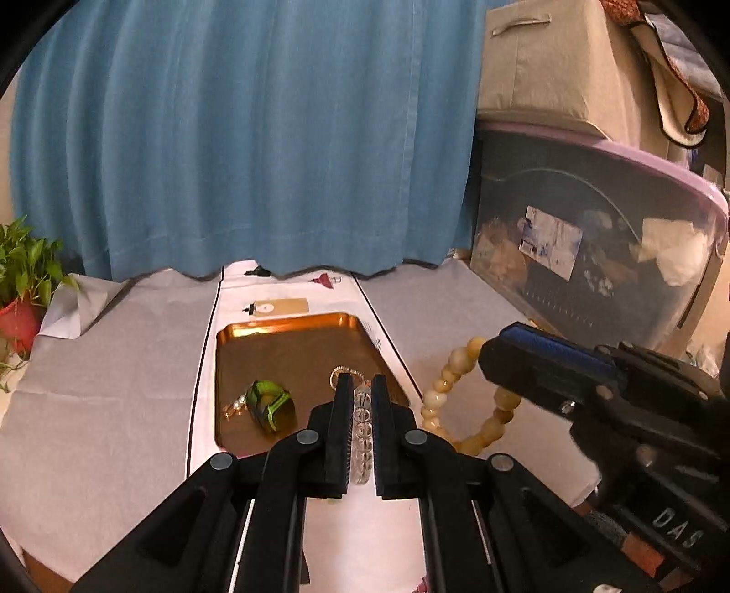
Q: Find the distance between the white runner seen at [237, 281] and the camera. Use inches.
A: 24.4
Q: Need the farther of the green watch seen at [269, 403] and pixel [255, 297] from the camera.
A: pixel [255, 297]
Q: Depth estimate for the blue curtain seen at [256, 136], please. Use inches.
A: 18.6
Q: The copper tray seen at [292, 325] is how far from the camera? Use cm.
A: 49.7
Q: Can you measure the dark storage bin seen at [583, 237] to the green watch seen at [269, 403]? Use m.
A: 0.591
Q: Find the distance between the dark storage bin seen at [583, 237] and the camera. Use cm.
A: 39.9
